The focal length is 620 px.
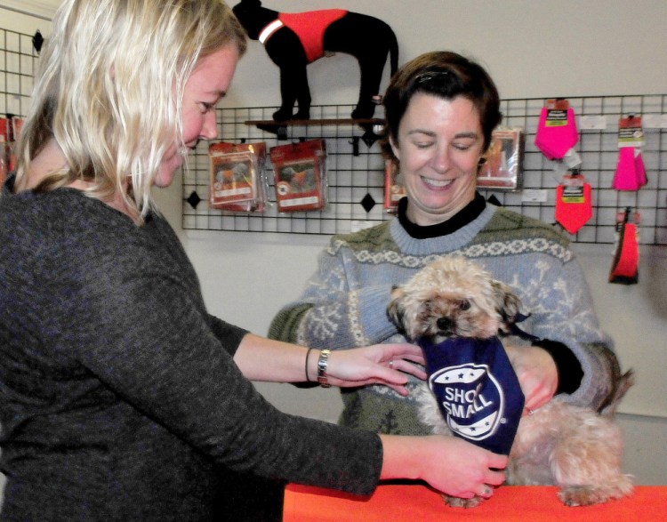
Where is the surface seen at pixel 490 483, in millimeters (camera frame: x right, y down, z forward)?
(305, 433, 1199)

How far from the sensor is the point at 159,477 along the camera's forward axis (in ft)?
3.56

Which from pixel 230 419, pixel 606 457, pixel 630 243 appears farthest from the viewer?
pixel 630 243

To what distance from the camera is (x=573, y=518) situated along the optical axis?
1149 millimetres

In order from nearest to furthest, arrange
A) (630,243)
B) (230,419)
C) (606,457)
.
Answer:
(230,419) → (606,457) → (630,243)

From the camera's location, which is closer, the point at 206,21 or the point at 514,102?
the point at 206,21

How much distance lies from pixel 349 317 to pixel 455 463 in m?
0.50

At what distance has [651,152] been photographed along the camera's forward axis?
304cm

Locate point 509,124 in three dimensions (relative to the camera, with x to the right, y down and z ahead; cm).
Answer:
(93, -72, 326)

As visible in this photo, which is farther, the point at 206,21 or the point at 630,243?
the point at 630,243

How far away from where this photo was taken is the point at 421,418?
1630mm

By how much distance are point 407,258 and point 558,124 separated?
1756mm

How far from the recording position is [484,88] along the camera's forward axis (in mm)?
1667

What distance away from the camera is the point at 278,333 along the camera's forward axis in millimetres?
1719

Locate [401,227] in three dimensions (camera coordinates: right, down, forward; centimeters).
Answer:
(20, -10, 180)

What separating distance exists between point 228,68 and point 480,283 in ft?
2.70

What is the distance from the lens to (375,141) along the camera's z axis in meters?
3.48

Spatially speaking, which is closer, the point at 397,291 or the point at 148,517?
the point at 148,517

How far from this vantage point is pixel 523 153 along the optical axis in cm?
318

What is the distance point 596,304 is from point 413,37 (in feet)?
5.73

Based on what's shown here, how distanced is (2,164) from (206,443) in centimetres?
258

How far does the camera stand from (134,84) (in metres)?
0.95

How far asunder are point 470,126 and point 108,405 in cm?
114
